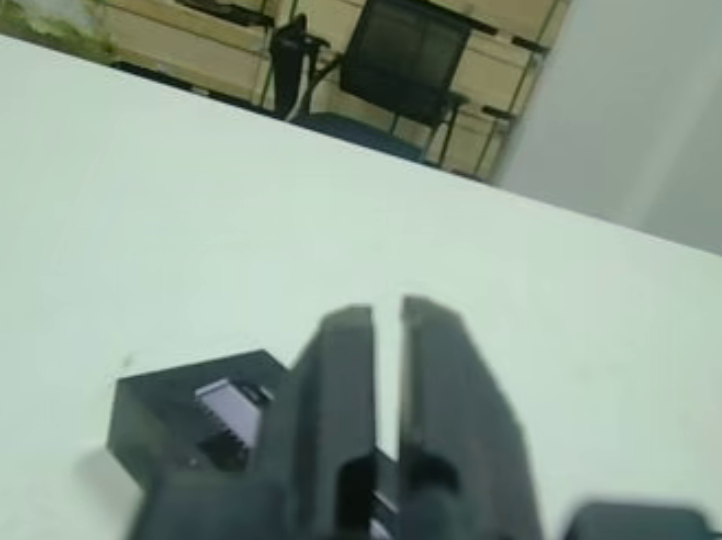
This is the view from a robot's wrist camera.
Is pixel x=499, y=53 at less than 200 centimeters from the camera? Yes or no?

no

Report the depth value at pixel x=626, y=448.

29.3 centimeters

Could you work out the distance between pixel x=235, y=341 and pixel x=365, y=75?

244.5 centimeters

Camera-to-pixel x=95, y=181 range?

39.0 centimeters

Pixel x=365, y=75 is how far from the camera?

260.0 centimeters

